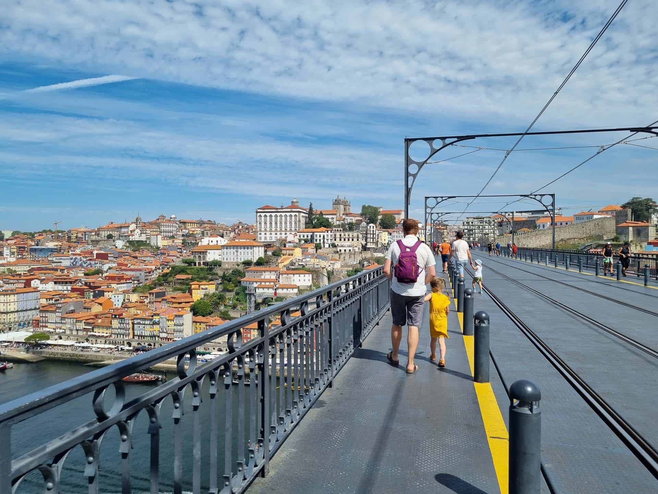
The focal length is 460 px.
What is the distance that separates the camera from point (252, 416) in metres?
2.93

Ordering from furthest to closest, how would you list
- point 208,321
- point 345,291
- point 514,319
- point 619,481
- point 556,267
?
point 208,321 → point 556,267 → point 514,319 → point 345,291 → point 619,481

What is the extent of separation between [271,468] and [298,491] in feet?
1.21

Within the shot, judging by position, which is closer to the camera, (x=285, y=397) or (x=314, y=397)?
(x=285, y=397)

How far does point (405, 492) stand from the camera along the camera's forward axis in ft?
9.30

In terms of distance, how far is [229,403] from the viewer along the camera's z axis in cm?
256

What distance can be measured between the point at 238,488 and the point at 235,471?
53 cm

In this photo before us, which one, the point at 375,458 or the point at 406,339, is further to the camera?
the point at 406,339

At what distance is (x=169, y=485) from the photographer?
45.7 feet

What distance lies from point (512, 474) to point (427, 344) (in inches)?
181

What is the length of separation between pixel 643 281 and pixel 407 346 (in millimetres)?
17310

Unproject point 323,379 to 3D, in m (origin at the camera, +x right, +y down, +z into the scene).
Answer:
(-0.06, 1.35, 4.71)

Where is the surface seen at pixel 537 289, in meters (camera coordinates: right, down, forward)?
(6.98, 1.42, 15.47)

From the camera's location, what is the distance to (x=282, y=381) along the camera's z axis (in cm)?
351

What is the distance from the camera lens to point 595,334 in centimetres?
765

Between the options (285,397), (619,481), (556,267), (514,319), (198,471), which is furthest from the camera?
(556,267)

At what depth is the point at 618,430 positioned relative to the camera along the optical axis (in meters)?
3.75

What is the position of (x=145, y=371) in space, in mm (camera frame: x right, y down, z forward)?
(-797, 539, 2004)

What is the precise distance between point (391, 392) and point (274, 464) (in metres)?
1.82

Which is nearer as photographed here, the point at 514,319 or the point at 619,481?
the point at 619,481

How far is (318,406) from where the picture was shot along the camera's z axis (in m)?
4.39

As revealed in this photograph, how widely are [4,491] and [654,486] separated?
3439mm

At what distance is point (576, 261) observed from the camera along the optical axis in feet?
95.7
